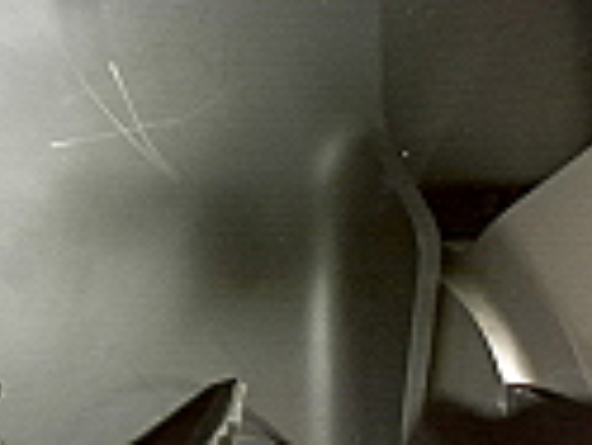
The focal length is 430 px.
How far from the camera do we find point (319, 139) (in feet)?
0.646

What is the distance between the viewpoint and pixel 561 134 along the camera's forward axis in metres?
0.278

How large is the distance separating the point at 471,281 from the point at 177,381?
0.136 meters

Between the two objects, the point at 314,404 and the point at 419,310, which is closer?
the point at 419,310

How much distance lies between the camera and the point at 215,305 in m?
0.193

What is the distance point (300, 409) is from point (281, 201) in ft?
0.345

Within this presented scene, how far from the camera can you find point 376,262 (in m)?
0.188

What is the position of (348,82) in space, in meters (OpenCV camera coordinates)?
(0.024, -0.064, 0.198)

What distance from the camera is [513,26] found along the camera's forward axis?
26.1 centimetres

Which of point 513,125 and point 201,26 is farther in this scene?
point 513,125

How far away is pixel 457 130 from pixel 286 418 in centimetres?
18.9

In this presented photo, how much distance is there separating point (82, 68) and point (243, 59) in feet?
0.209

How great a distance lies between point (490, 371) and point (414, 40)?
0.590ft

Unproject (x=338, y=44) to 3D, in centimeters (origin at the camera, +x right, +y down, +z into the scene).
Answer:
(1.9, -8.1, 19.5)

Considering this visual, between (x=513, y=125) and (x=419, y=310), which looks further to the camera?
(x=513, y=125)

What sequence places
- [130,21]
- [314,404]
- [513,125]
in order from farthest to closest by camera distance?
[513,125] > [314,404] > [130,21]

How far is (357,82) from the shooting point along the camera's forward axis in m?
0.199

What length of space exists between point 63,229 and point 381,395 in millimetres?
157

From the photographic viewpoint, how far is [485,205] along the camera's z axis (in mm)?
266

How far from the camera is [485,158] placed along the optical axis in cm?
26.2

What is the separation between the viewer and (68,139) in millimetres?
167

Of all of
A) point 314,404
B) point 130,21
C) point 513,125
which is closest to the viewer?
point 130,21

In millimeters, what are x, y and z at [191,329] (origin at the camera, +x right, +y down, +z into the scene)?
(-47, 48, 192)
